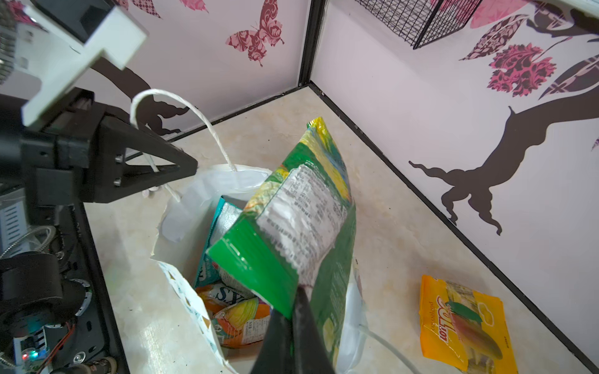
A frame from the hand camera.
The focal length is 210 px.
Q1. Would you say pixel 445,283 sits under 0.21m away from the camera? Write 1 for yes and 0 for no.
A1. 0

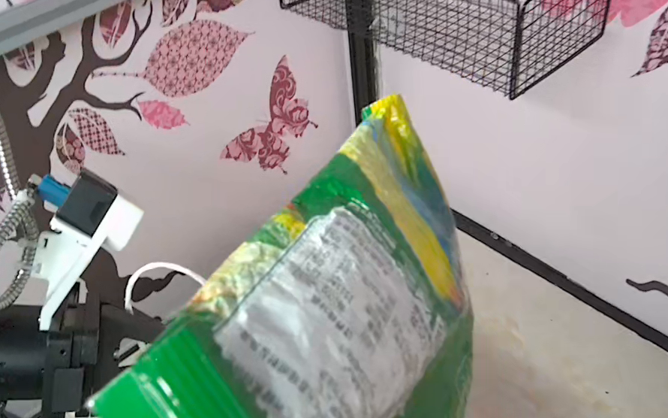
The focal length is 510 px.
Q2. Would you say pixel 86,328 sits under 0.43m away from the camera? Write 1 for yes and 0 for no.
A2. 1

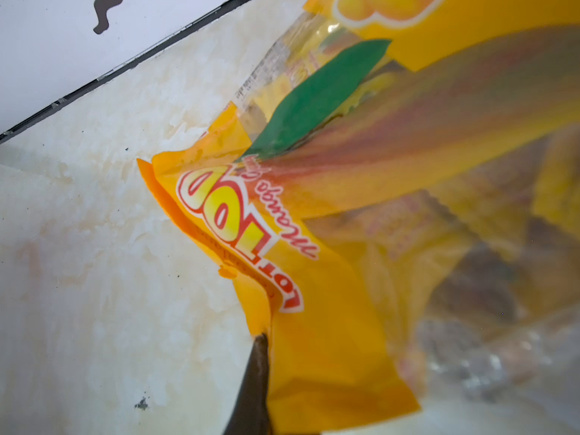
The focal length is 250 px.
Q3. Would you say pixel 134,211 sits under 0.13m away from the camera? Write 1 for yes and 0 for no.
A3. 0

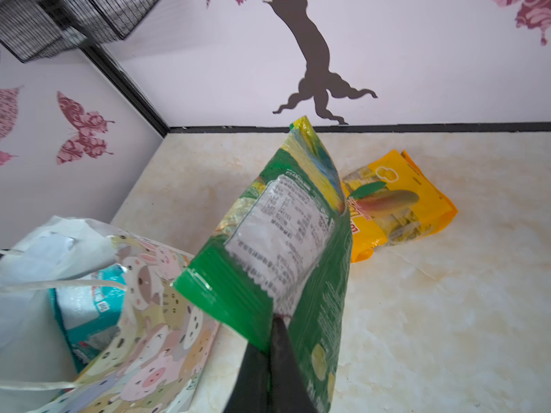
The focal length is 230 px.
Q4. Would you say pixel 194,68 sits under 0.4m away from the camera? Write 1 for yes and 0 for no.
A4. 0

